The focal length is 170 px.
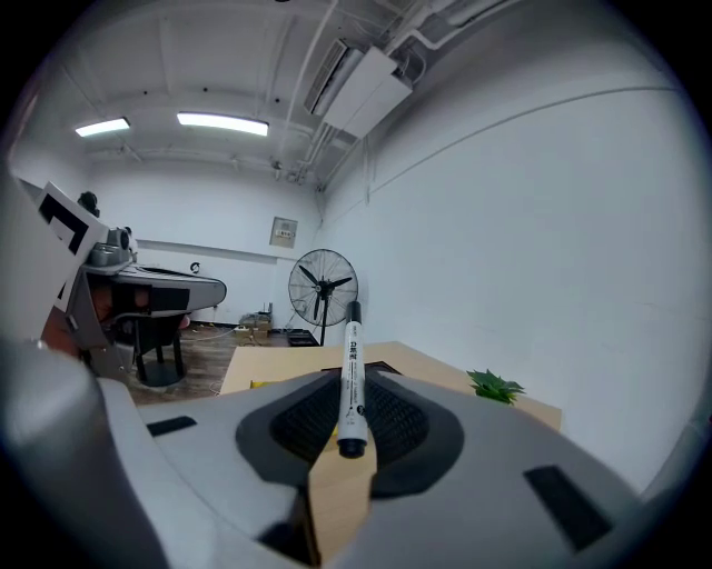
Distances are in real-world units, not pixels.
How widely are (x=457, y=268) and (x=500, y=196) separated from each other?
0.422 m

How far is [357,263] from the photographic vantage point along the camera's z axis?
173.1 cm

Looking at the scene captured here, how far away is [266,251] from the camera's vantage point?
2730 mm

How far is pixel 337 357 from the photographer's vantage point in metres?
0.751

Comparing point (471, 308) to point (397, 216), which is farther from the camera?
point (397, 216)

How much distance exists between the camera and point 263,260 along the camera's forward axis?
9.026 ft

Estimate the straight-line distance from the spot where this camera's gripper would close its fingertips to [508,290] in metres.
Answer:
0.804

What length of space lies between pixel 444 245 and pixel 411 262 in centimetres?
26.5

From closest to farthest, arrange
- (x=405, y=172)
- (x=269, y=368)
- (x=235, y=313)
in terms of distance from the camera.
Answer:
(x=269, y=368) < (x=405, y=172) < (x=235, y=313)

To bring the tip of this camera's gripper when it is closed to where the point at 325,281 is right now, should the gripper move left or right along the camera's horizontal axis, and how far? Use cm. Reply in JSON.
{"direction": "left", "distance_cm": 28.6}

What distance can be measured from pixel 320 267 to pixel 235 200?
91.21 inches

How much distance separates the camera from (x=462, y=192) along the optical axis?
77.9 cm

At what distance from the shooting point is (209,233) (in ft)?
7.345

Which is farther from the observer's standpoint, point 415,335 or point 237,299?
point 237,299

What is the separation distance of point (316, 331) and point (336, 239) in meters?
1.531

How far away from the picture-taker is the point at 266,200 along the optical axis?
103.42 inches

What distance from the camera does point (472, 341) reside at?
68.5 cm

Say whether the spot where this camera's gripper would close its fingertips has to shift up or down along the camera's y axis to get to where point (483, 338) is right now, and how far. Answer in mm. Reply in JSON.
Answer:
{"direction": "down", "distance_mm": 182}

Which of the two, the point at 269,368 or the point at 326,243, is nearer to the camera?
the point at 269,368

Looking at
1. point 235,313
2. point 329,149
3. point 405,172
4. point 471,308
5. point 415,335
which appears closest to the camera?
point 471,308

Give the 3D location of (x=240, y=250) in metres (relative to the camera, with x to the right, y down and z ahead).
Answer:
(-1.965, -0.627, 2.521)

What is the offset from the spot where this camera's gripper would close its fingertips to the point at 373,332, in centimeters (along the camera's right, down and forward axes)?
(15.5, 33.2, 127.0)

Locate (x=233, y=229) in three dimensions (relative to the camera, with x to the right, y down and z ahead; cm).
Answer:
(-209.7, -98.9, 242.2)

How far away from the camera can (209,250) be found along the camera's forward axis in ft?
7.552

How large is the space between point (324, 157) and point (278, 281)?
2267 mm

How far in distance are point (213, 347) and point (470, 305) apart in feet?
9.160

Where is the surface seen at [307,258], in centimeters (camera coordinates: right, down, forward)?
(-47.3, -28.3, 160.8)
